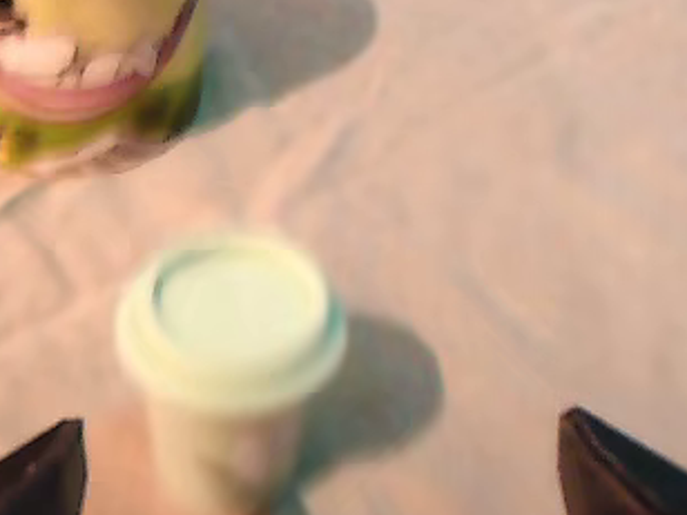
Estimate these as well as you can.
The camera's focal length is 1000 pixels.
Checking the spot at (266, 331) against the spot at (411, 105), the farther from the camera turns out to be the spot at (411, 105).
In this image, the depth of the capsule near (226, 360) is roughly 146 millimeters.
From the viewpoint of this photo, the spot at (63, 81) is 226 millimeters away.
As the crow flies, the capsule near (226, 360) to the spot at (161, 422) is 18 millimeters.
